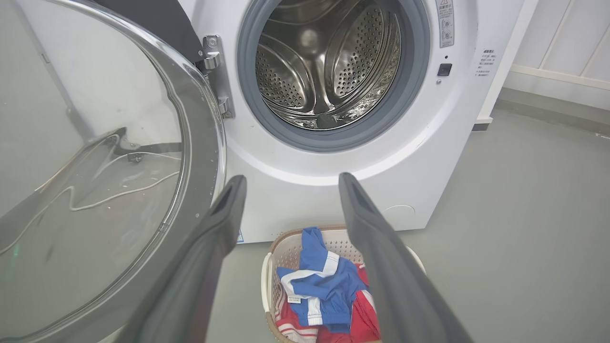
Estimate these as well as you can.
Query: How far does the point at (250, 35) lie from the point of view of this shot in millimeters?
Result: 373
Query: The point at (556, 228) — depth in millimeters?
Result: 699
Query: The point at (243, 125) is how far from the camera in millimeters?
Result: 462
